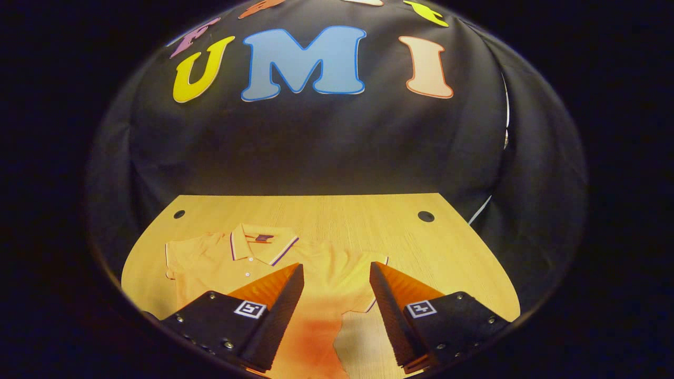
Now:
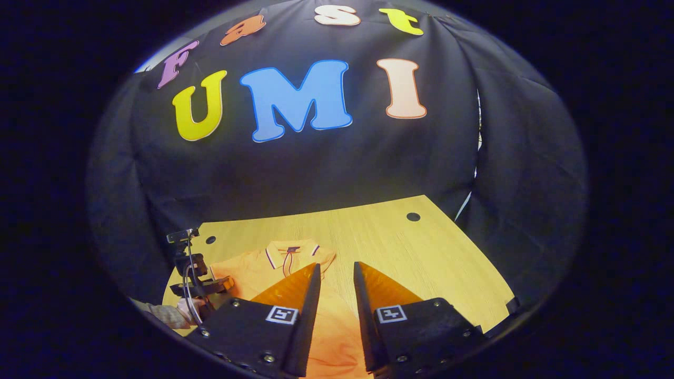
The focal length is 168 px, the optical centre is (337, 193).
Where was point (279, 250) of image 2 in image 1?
[247, 236]
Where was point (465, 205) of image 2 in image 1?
[481, 211]
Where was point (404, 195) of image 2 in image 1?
[416, 189]
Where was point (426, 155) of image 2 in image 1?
[447, 144]
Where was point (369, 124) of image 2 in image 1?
[384, 96]
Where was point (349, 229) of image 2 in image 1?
[341, 221]
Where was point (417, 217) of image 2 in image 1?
[430, 217]
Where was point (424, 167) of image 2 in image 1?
[443, 158]
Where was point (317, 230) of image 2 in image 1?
[301, 218]
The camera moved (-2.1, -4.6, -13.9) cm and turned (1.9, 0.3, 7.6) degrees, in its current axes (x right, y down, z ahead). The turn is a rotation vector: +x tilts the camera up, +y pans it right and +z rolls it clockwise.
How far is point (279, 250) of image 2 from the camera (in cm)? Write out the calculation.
Same point in image 1: (247, 236)
Lens distortion: too large to triangulate
Depth by eye ≈ 49.6 cm
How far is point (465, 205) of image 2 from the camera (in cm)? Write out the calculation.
Same point in image 1: (481, 211)
Lens distortion: too large to triangulate
Depth by eye ≈ 68.2 cm
